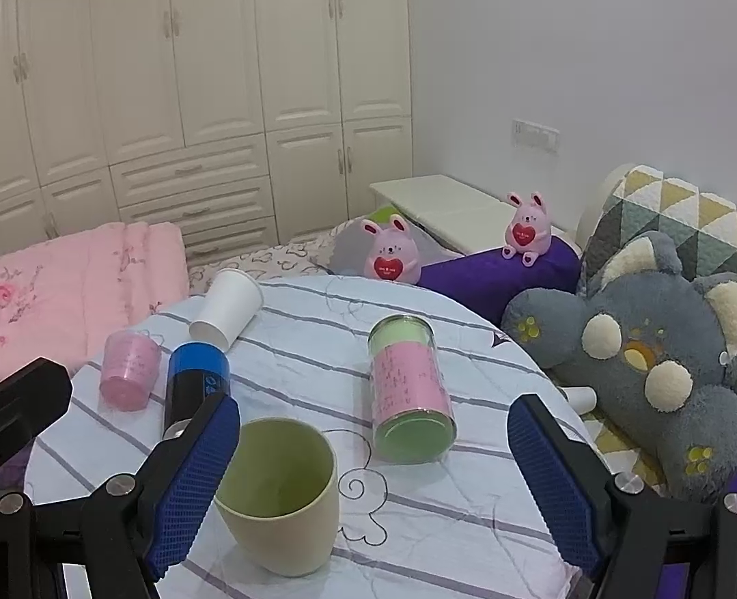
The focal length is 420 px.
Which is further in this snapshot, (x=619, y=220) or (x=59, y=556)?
(x=619, y=220)

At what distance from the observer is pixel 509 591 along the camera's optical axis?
0.739ft

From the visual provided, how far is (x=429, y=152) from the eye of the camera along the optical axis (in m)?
2.067

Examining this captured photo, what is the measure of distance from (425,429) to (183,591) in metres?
0.225

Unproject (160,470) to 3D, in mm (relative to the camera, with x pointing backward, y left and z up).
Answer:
(-78, 45, -37)

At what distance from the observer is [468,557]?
0.253 meters

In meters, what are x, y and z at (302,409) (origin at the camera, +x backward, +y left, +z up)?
(-0.397, 0.064, -0.107)

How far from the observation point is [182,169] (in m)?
1.816

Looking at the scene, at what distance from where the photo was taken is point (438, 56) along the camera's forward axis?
171.5cm

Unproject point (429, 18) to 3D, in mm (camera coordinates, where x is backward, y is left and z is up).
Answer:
(-1666, -290, 1329)

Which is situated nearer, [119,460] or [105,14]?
[119,460]

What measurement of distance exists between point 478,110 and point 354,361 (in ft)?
4.887

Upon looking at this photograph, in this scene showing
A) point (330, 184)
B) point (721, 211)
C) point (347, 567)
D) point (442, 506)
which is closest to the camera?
point (347, 567)

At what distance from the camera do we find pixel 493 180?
5.391 feet

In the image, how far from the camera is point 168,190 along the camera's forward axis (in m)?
1.835

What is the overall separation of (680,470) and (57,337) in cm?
128.8

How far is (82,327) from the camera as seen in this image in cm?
84.2

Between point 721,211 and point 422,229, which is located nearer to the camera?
point 721,211

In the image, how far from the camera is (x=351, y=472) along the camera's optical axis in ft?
1.083

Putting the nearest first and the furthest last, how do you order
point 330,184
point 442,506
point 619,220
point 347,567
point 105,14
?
1. point 347,567
2. point 442,506
3. point 619,220
4. point 105,14
5. point 330,184

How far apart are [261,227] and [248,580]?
200.5 cm

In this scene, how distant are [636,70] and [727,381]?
0.836 metres

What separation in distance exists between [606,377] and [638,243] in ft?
0.958
